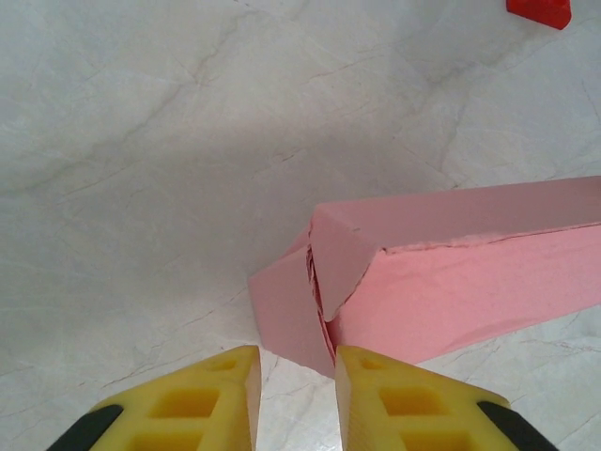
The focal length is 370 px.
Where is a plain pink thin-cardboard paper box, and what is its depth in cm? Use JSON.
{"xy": [416, 277], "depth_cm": 10.2}
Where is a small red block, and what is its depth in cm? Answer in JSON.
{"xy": [554, 13], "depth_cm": 32.5}
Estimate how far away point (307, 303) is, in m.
0.125
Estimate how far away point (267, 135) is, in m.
0.229
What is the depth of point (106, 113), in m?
0.203
